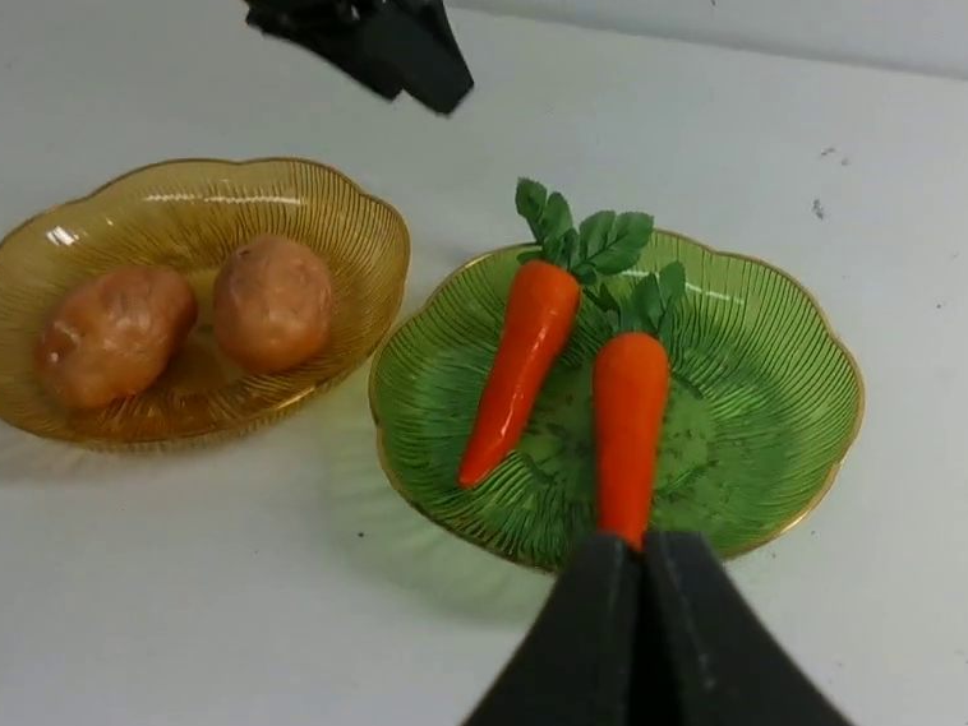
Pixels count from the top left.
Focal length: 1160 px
How wide is the tan potato near (119, 325) from the gripper's point of view?
Answer: Approx. 5.7 cm.
Please estimate how far the amber plate near (170, 217) lies from the green plate near (765, 402).
Answer: Approx. 34.3 cm.
The tan potato near (119, 325), length end to end?
Answer: Approx. 8.0 cm.
